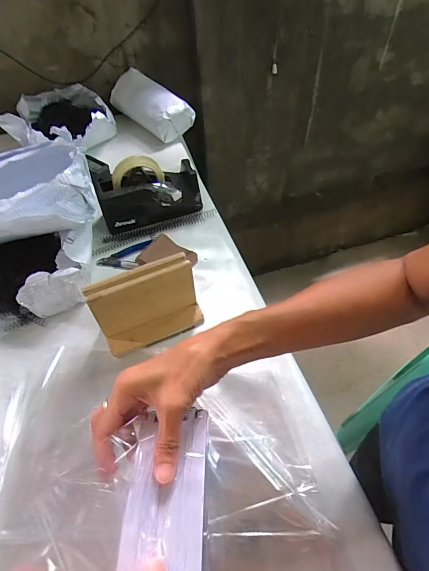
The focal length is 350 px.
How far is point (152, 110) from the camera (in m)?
0.906
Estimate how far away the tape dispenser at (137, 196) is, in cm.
70.8
